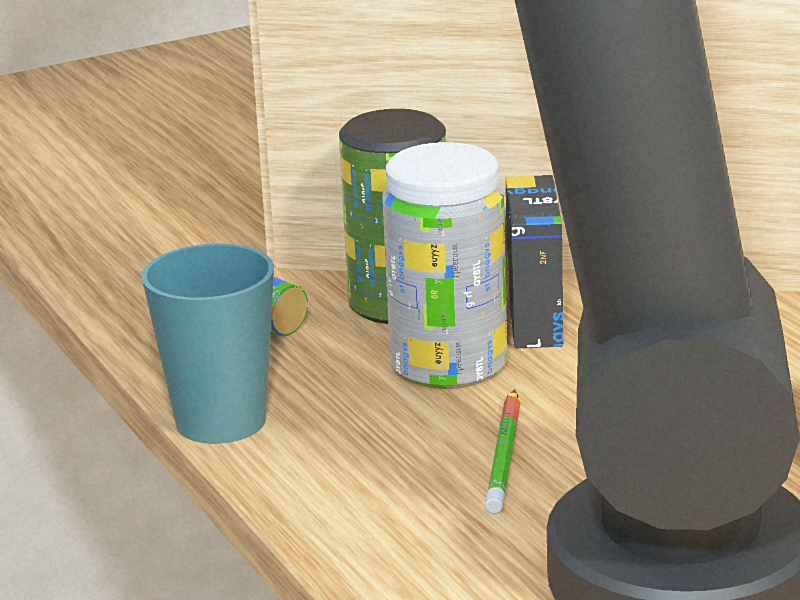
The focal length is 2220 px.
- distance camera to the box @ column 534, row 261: 1.33 metres
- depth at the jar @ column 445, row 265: 1.27 metres
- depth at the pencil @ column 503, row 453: 1.22 metres
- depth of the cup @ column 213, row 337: 1.23 metres
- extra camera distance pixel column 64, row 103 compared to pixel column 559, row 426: 0.51 metres
